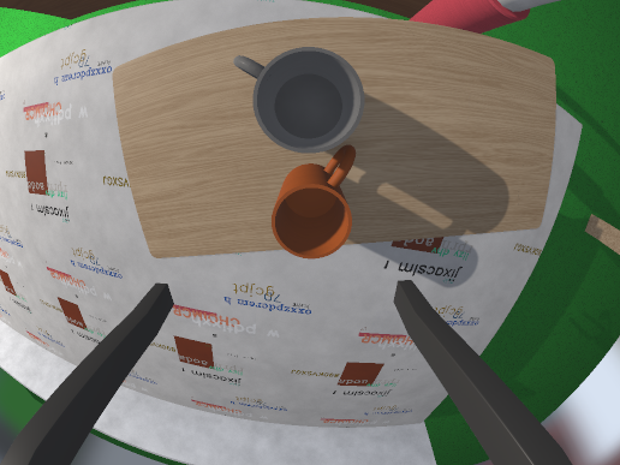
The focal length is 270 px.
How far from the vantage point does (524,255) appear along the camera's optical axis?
0.344m

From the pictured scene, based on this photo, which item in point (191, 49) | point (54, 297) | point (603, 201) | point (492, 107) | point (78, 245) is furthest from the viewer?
point (603, 201)

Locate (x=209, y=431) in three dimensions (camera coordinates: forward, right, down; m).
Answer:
(0.474, -0.237, 0.465)

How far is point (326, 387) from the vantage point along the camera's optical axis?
0.463 meters

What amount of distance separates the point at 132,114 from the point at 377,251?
358 mm

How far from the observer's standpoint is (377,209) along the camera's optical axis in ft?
1.027

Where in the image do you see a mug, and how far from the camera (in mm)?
[314,208], 308 mm

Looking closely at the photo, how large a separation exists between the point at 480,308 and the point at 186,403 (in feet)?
2.198

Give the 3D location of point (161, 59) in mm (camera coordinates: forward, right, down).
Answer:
(232, -172, -202)

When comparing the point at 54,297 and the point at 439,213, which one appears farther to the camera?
the point at 54,297

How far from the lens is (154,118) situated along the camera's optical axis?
0.262 m

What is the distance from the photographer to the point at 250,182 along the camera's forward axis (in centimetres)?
29.8

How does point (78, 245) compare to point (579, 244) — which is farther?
point (579, 244)

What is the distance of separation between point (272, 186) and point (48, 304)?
61.1cm

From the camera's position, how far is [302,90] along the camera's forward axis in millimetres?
253

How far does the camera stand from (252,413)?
516 millimetres

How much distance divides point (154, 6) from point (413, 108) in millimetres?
336

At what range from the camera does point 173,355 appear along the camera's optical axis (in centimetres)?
42.9
